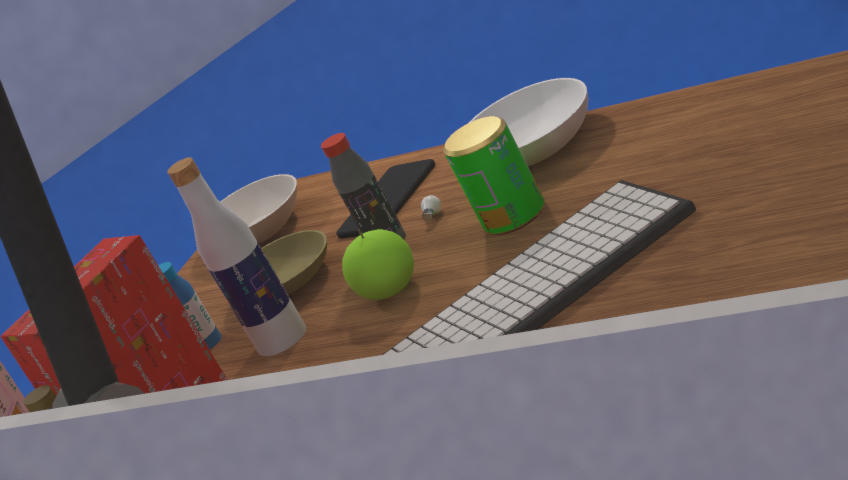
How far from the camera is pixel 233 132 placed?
209.45 inches

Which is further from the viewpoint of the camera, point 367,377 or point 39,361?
point 39,361

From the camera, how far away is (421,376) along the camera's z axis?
1457mm

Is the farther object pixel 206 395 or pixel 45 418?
pixel 45 418

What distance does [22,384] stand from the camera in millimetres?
4486

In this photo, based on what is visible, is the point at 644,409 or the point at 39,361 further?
the point at 39,361

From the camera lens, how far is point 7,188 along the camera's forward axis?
1676 mm

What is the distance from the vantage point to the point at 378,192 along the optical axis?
7.131 feet

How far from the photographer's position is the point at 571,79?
7.397 ft

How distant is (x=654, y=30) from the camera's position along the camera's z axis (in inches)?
179.64

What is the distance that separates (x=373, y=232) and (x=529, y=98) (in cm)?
32.8

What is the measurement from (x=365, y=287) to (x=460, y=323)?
6.64 inches

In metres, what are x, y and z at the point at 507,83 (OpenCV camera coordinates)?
(0.203, -0.380, 4.703)

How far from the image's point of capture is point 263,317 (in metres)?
2.079

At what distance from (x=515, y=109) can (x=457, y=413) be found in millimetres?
889

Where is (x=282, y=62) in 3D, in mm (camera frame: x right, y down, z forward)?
(-413, -517, 5651)

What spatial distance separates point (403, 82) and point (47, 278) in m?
3.380
